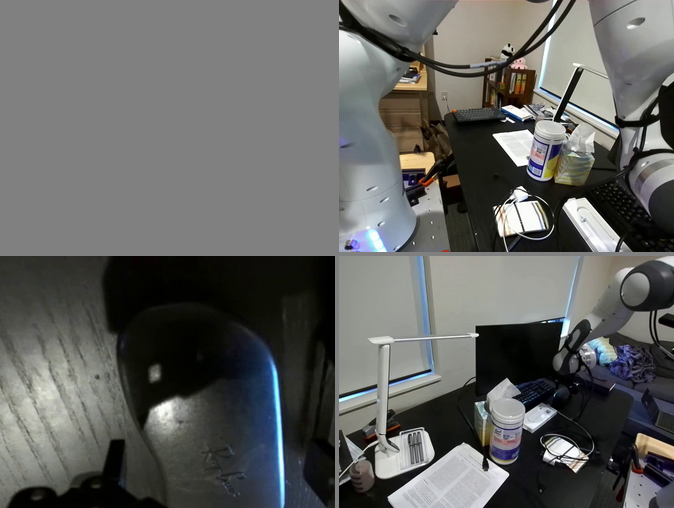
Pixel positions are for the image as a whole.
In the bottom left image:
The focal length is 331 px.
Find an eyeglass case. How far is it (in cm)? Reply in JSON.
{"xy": [212, 437], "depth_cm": 17.8}
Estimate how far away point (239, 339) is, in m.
0.150
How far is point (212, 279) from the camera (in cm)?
16.4
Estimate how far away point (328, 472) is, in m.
0.139
